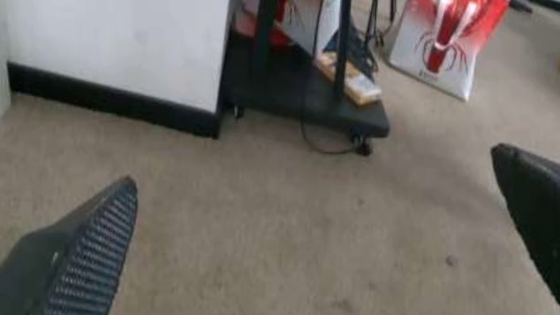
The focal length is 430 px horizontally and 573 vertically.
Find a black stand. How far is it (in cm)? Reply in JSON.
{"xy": [265, 78], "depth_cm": 106.0}
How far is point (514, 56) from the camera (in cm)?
201.8
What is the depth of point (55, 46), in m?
0.871
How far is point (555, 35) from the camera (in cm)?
251.8
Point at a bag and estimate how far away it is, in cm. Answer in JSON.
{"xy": [457, 7], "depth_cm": 137.3}
